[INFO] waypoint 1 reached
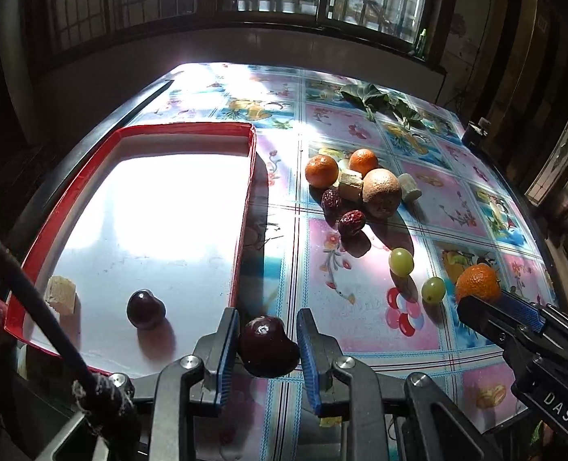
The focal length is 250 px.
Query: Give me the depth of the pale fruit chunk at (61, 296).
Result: The range from the camera to the pale fruit chunk at (61, 296) is 13.0 centimetres.
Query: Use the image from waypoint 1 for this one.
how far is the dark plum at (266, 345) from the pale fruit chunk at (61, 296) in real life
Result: The pale fruit chunk at (61, 296) and the dark plum at (266, 345) sit about 16.6 centimetres from each other.
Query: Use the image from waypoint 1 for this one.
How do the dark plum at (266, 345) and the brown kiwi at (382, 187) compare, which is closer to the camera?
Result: Of the dark plum at (266, 345) and the brown kiwi at (382, 187), the one in front from the camera's view is the dark plum.
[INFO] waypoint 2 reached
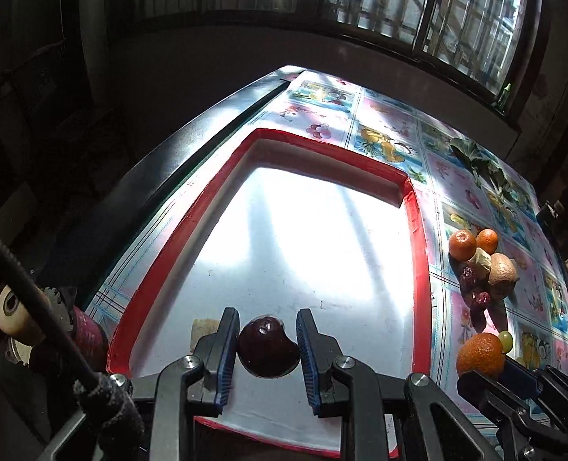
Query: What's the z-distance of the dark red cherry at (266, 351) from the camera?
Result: The distance between the lens and the dark red cherry at (266, 351) is 10.1 centimetres.
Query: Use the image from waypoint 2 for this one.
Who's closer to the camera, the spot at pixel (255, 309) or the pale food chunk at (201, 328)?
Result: Between the pale food chunk at (201, 328) and the spot at pixel (255, 309), the nearer to the camera turns out to be the pale food chunk at (201, 328).
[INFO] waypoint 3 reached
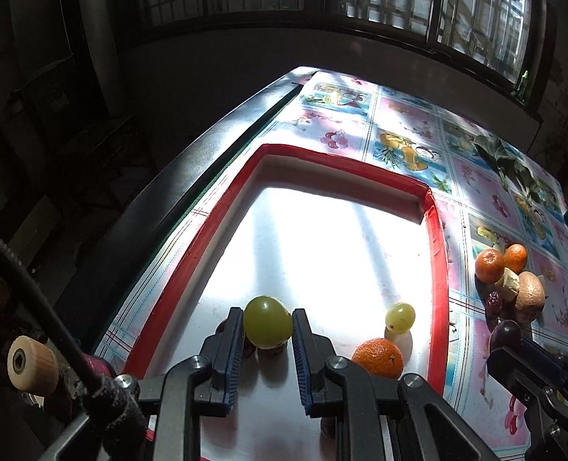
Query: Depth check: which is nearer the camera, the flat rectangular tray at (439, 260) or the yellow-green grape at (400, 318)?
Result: Comparing how far the flat rectangular tray at (439, 260) and the yellow-green grape at (400, 318) are from the camera, the nearer is the yellow-green grape.
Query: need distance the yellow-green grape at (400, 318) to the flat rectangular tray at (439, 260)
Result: The flat rectangular tray at (439, 260) lies at a distance from the yellow-green grape at (400, 318) of about 7.3 centimetres.
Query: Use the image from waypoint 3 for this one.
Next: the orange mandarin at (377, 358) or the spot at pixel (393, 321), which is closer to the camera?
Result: Between the orange mandarin at (377, 358) and the spot at pixel (393, 321), the one that comes first in depth is the orange mandarin at (377, 358).
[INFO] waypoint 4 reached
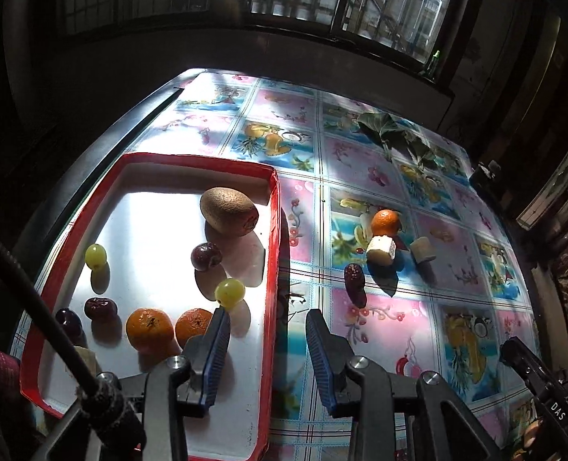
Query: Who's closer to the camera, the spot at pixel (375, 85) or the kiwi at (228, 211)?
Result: Between the kiwi at (228, 211) and the spot at pixel (375, 85), the nearer to the camera turns out to be the kiwi at (228, 211).
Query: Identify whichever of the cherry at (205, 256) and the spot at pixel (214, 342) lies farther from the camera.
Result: Of the cherry at (205, 256) and the spot at pixel (214, 342), the more remote from the camera is the cherry at (205, 256).
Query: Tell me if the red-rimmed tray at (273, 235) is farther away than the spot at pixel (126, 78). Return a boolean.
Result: false
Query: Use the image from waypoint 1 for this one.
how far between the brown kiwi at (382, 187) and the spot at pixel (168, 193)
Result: Going straight from the brown kiwi at (382, 187) to the spot at pixel (168, 193) covers 21.9 centimetres.
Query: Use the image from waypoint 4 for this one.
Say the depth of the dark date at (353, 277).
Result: The z-distance from the camera to the dark date at (353, 277) is 23.3 centimetres.
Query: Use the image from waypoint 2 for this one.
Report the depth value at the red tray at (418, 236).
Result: The depth at the red tray at (418, 236) is 22.1 centimetres.
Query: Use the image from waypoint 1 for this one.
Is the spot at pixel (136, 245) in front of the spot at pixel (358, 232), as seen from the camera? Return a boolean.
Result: true
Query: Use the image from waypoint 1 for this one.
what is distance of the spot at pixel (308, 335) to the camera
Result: The spot at pixel (308, 335) appears at a camera distance of 9.6 centimetres.
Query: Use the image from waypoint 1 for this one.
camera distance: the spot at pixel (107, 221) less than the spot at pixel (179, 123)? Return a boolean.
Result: true
